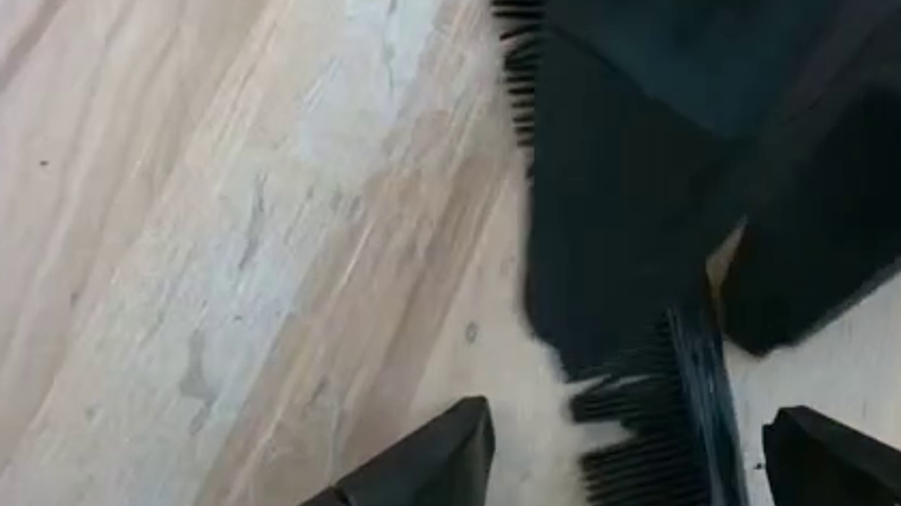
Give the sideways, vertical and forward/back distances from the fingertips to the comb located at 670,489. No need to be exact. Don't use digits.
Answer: Right: one centimetre, down: one centimetre, back: zero centimetres
